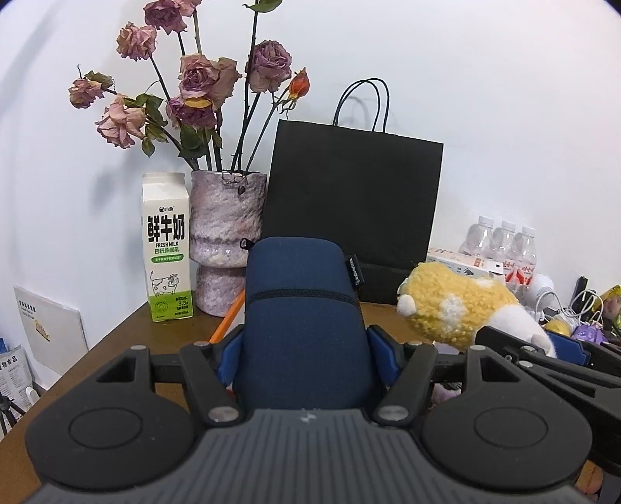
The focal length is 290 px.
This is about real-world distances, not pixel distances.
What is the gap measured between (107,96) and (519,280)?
39.42 inches

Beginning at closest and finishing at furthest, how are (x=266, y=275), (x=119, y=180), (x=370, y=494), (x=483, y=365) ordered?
(x=370, y=494), (x=483, y=365), (x=266, y=275), (x=119, y=180)

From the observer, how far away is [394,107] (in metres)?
0.465

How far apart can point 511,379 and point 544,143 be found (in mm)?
670

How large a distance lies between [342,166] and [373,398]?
348mm

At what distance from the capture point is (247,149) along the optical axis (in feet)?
1.634

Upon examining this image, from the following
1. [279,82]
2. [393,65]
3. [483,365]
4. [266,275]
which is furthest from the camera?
[393,65]

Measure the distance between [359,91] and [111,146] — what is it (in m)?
0.543

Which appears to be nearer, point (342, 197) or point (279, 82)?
point (279, 82)

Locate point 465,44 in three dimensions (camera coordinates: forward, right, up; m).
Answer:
(0.409, 0.323, 0.441)

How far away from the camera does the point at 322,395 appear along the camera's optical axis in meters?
0.108

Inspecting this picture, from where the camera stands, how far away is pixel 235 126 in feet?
1.620

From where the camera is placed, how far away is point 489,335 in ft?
0.482

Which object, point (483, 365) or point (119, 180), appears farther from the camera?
point (119, 180)

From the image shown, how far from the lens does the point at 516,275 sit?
48.7cm

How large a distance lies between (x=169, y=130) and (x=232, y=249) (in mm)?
230

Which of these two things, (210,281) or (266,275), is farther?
(210,281)

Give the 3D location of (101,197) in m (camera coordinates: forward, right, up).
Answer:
(0.539, -0.484, 0.142)

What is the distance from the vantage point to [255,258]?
0.173 m

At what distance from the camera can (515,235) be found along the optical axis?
0.509 m

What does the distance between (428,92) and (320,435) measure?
577 millimetres

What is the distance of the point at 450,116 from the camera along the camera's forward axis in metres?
0.459

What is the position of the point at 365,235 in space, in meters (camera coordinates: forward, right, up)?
(0.421, 0.083, 0.033)
